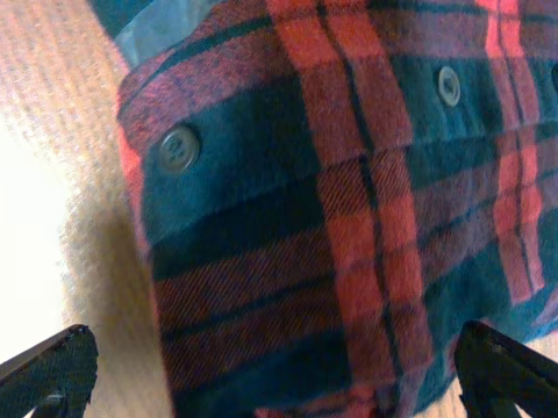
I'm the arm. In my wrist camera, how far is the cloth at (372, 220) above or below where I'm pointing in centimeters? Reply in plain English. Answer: Move 2.4 centimeters up.
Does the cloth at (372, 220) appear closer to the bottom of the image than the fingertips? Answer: No.
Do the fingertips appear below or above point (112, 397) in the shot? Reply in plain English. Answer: In the shot, the fingertips are above point (112, 397).
